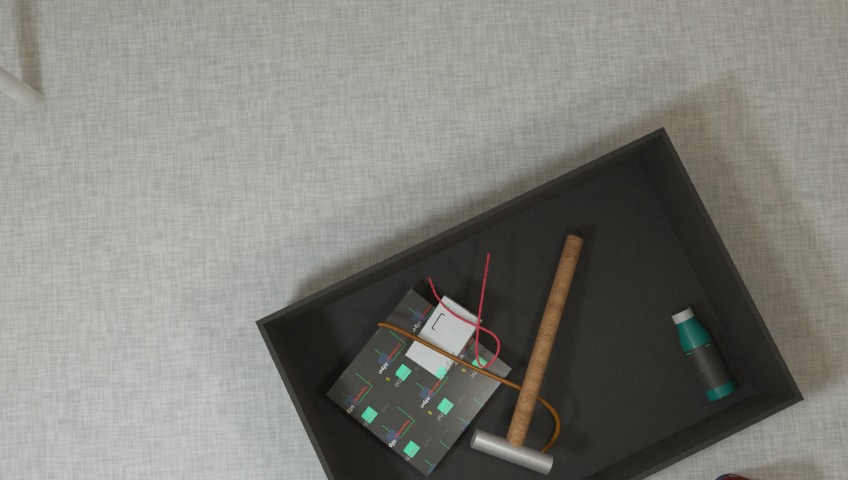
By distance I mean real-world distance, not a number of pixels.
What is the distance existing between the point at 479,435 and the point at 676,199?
0.428 meters

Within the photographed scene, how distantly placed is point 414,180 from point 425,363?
0.280 metres

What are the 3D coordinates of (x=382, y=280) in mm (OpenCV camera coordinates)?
(-61, 60, 1563)

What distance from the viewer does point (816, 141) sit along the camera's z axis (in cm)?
159.0

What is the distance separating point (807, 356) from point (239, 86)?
931 millimetres

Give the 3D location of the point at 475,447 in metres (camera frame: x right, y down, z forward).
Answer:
(0.069, 0.278, 1.423)

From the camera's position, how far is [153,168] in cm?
158.5

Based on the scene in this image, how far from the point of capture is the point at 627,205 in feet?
5.170

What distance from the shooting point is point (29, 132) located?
159.1 cm

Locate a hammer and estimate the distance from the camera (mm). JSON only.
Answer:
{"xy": [534, 374], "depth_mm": 1458}

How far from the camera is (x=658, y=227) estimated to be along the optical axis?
1.572 m

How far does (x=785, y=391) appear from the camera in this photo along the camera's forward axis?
4.629ft

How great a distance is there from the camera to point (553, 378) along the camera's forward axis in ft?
5.074

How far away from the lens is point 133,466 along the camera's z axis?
5.037 ft

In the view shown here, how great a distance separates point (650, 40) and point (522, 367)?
53.0 cm
